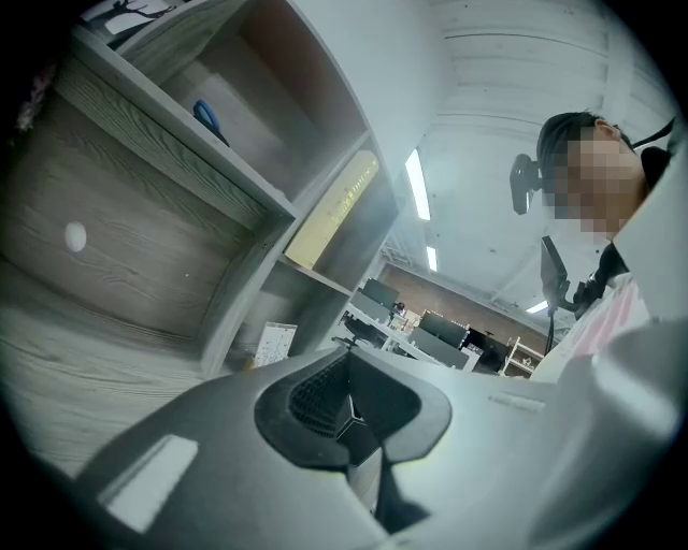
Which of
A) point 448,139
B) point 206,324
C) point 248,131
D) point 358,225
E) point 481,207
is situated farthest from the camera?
point 481,207

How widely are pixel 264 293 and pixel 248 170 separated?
0.305m

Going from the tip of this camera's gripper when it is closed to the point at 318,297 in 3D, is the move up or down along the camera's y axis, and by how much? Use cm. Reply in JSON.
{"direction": "down", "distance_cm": 3.0}

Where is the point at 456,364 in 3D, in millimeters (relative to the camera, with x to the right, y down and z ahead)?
(1366, 1201, 1615)

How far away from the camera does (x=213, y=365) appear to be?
20.2 centimetres

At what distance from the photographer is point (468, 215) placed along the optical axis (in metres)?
2.087

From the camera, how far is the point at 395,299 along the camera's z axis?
242.1cm

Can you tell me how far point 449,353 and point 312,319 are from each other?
210.2 cm

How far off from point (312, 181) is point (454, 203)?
8.605ft

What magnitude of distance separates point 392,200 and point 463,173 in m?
1.998

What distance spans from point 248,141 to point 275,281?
31.5cm

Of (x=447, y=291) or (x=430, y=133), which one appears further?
(x=447, y=291)

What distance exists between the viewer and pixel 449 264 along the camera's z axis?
3.752 metres

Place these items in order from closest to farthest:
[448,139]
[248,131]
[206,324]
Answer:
[248,131] < [206,324] < [448,139]

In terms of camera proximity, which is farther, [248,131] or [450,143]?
[450,143]

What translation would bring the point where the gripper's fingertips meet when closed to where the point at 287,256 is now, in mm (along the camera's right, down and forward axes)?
(-94, -71, 118)

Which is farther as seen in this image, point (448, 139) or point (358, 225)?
point (448, 139)

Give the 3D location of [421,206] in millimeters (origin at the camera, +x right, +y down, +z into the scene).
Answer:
(1028, -844, 2017)

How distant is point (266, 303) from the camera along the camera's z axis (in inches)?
15.46

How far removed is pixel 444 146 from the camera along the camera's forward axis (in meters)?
1.408

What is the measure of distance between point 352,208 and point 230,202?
0.339 meters

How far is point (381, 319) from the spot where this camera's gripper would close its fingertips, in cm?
239.0

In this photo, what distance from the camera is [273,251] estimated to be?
0.220 metres

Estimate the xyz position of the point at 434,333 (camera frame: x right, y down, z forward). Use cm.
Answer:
(118.1, 87.3, 192.8)

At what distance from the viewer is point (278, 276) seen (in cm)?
39.3

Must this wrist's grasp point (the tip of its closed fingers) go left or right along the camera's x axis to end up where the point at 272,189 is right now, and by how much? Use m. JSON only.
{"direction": "left", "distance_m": 0.101}

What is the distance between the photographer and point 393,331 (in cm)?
218.4
